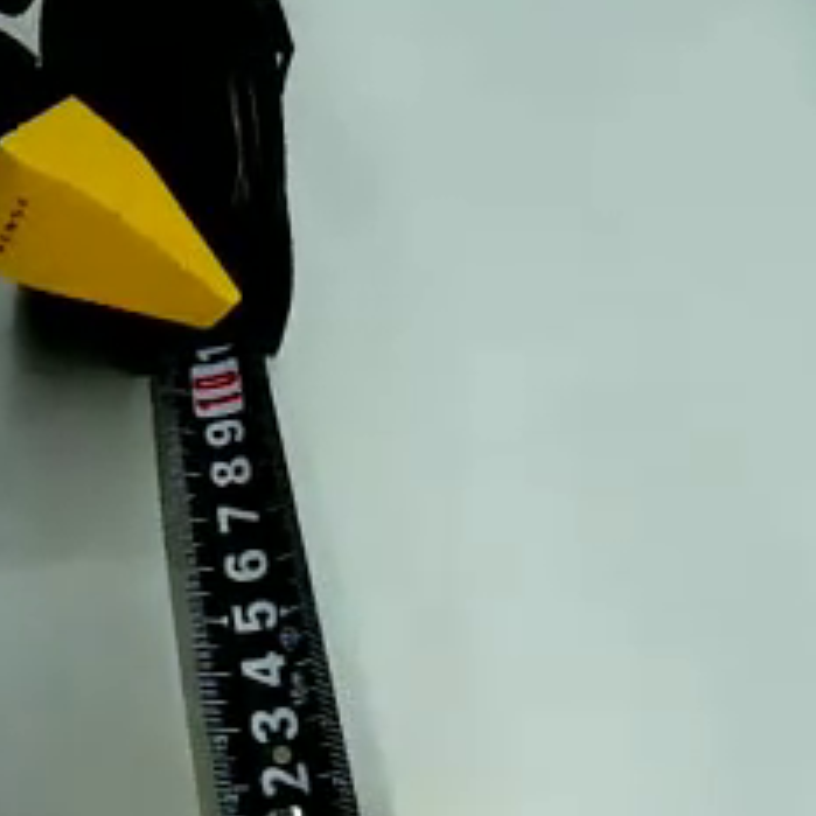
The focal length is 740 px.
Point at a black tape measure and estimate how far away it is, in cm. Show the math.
Position in the image: (253, 660)
Endpoints: (181, 639), (318, 612)
Span in the image = √((318 − 181)² + (639 − 612)²) = 140 px
Actual span ≈ 2.4 cm
Distance from the camera = focal length × actual span ÷ span in the image = 740 × 2.4 ÷ 140 = 12.7 cm
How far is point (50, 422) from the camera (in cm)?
16.2
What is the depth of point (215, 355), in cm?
15.6
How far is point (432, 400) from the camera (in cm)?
16.1
